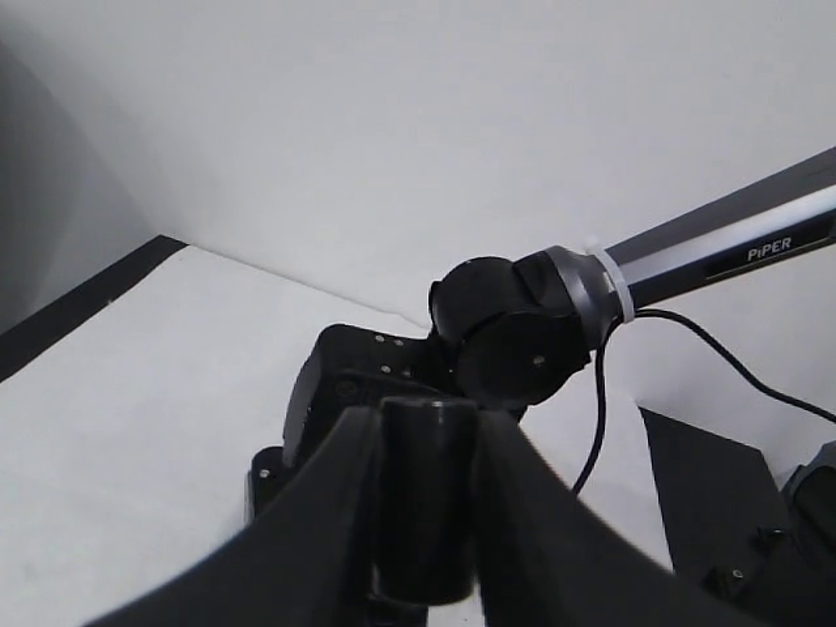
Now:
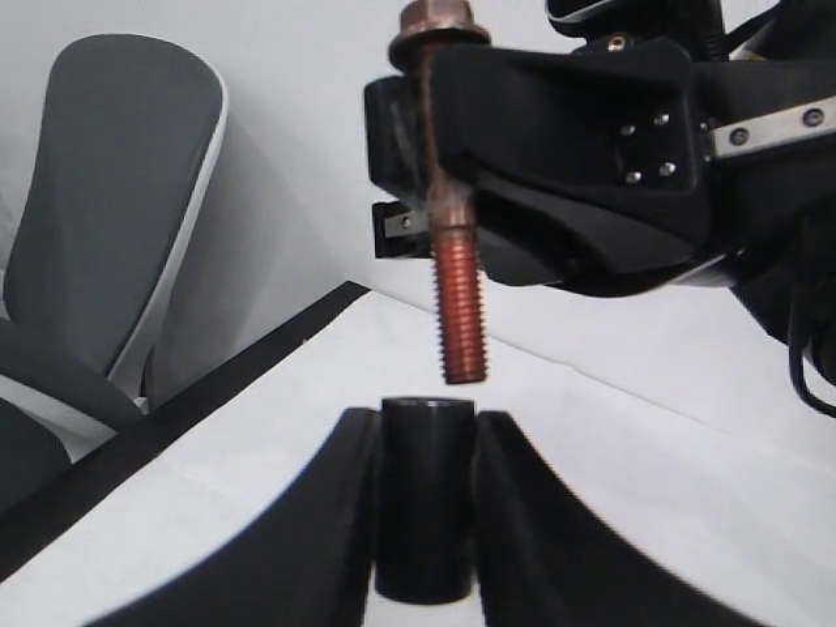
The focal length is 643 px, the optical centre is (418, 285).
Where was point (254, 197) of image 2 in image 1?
[41, 142]
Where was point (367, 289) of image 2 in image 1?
[184, 243]
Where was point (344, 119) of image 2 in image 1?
[144, 55]
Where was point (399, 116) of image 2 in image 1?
moved
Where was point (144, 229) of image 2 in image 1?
out of view
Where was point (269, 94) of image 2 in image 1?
[53, 23]
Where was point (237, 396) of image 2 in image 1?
[29, 364]
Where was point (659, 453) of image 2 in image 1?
hidden
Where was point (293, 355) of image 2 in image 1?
[97, 317]
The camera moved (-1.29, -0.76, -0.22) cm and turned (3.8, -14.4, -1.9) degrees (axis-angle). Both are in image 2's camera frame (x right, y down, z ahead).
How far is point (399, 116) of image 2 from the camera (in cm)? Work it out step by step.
Same point in image 1: it moved, so can't triangulate
Depth by eye ≈ 11.8 cm
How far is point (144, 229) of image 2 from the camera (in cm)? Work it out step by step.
Same point in image 1: out of view, so can't triangulate
Depth by eye ≈ 65.6 cm
